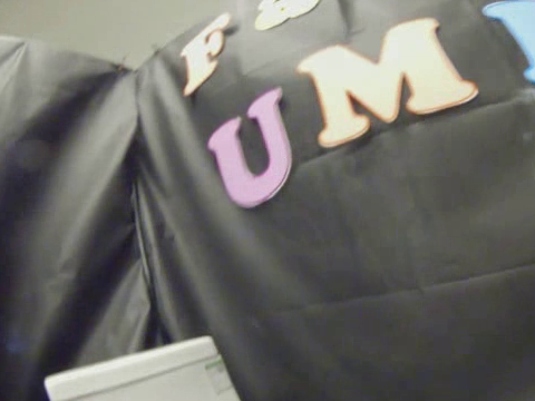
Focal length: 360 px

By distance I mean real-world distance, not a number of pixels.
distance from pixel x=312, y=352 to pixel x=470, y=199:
56.0cm
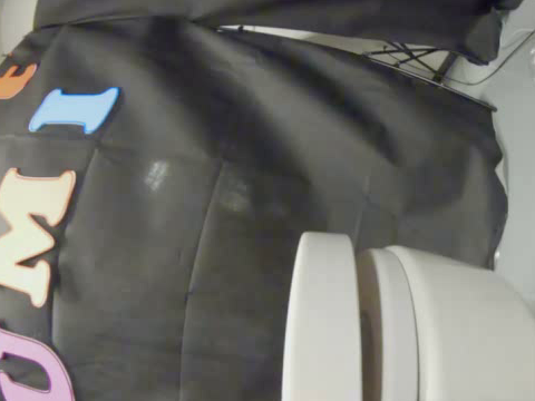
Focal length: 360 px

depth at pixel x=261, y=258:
79.7cm
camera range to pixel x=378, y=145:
83.3cm
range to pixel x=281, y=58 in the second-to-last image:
93.4cm
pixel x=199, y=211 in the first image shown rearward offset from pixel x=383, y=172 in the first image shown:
36.8cm
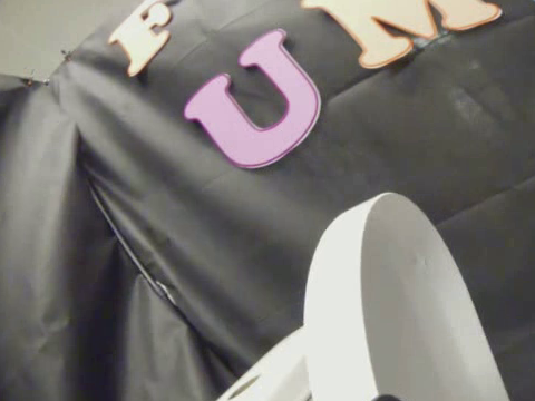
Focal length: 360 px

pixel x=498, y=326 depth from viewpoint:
59.2cm
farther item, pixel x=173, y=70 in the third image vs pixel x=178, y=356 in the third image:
pixel x=173, y=70 in the third image
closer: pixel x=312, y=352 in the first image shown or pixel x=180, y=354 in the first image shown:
pixel x=180, y=354 in the first image shown
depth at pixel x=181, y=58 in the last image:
85.2cm
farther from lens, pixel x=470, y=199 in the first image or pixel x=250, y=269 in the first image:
pixel x=250, y=269 in the first image
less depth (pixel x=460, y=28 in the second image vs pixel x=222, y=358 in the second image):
pixel x=222, y=358 in the second image
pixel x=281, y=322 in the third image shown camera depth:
75.8cm
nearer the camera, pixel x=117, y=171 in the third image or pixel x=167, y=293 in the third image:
pixel x=167, y=293 in the third image
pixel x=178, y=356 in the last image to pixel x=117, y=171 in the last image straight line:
55.8cm
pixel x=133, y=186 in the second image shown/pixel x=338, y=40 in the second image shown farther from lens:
pixel x=338, y=40 in the second image shown
